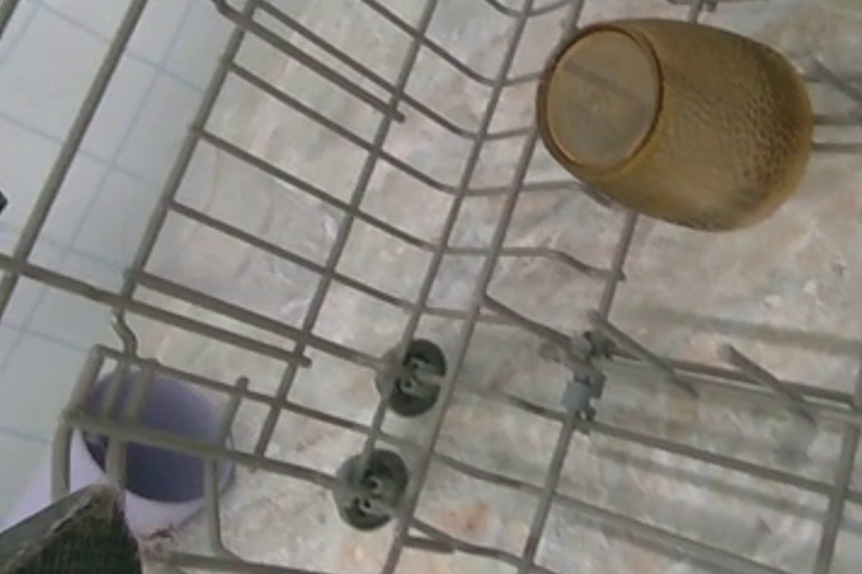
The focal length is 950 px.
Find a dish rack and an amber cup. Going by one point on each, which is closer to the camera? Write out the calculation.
Dish rack: pixel (608, 490), depth ≈ 37.4 cm
Amber cup: pixel (674, 117), depth ≈ 28.5 cm
Depths: 28.5 < 37.4
Closer: amber cup
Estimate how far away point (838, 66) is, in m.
0.393
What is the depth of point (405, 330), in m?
0.484
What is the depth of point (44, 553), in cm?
8.0
